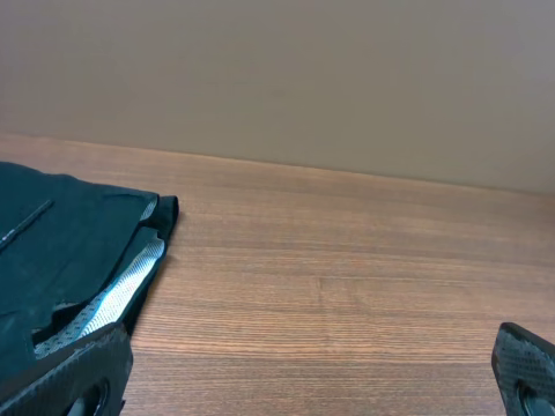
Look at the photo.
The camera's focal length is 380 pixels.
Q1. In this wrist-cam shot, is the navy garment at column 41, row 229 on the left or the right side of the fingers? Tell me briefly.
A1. The answer is left.

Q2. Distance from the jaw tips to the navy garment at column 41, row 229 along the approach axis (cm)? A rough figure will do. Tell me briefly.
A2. Approximately 22cm.

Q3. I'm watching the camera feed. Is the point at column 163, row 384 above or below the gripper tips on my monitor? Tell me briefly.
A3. In the shot, the point at column 163, row 384 is below the gripper tips.

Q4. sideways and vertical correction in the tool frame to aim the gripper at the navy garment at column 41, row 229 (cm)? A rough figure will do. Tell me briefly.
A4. You'd move 24cm to the left and 9cm down.

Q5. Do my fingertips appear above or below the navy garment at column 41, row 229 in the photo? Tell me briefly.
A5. In the photo, the fingertips are below the navy garment at column 41, row 229.

